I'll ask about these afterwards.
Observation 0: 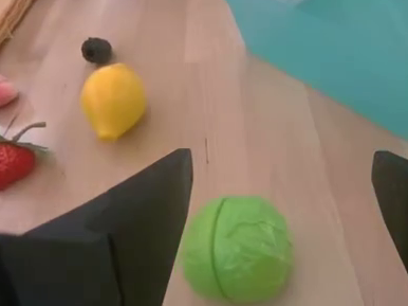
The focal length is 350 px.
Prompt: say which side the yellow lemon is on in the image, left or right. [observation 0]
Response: left

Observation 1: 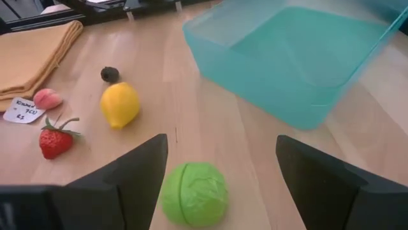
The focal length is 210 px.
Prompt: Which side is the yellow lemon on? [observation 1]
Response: left

